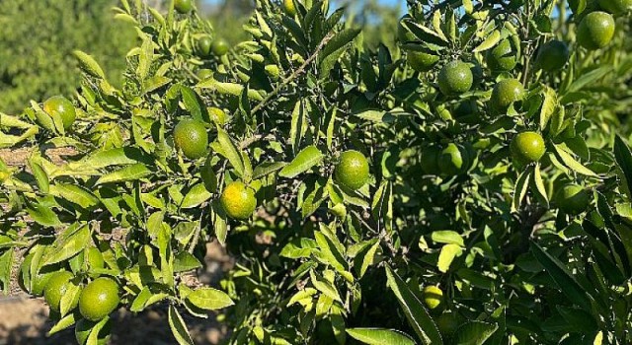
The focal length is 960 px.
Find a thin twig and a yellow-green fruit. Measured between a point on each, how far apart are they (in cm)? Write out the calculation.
Thin twig: at (293, 74), depth: about 132.1 cm
Yellow-green fruit: at (99, 299), depth: about 125.6 cm
Difference in the image plane: about 39.3 cm
Depth difference = 132.1 - 125.6 = 6.5 cm
Distance = sqrt(difference in the image plane^2 + depth difference^2) = sqrt(39.3^2 + 6.5^2) = 39.8 cm
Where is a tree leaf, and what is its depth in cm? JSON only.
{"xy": [562, 277], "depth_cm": 121.6}
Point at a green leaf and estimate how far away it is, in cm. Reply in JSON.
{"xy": [110, 158], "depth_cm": 130.1}
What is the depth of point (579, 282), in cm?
120.8
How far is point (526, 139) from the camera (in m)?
1.291
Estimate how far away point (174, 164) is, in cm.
134.0
